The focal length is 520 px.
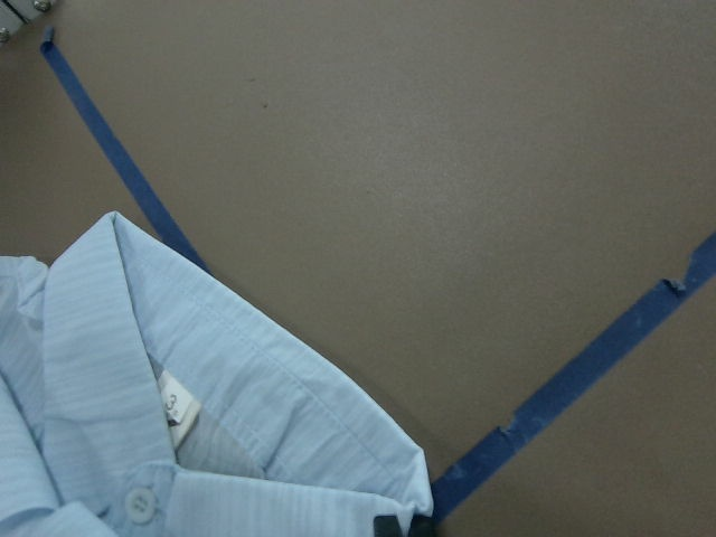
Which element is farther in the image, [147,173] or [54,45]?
[54,45]

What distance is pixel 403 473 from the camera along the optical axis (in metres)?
0.169

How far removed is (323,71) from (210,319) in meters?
0.133

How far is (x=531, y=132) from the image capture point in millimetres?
209

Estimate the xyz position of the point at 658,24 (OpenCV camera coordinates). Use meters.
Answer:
(0.123, -0.100, 0.212)

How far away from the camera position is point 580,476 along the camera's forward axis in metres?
0.156

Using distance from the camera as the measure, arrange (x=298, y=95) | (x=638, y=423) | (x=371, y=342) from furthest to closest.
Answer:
(x=298, y=95) > (x=371, y=342) > (x=638, y=423)

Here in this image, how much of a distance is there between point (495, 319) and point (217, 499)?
114 millimetres

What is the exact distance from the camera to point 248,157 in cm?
24.6

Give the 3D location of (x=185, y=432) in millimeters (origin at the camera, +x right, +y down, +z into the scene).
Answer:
(-67, 63, 197)

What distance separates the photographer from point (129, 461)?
19.4 centimetres

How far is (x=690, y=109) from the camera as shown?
0.194 metres

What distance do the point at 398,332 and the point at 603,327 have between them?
2.75 inches

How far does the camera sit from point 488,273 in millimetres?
191

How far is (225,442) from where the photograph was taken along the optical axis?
0.191 metres

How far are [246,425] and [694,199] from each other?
0.587 ft

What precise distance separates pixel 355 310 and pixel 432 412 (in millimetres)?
48

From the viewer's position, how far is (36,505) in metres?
0.181

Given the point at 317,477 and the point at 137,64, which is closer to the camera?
the point at 317,477

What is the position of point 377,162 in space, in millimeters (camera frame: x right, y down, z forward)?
(8, -45, 225)

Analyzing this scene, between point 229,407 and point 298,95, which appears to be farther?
point 298,95

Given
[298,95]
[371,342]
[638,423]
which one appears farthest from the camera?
[298,95]

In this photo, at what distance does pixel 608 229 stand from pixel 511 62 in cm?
8.9
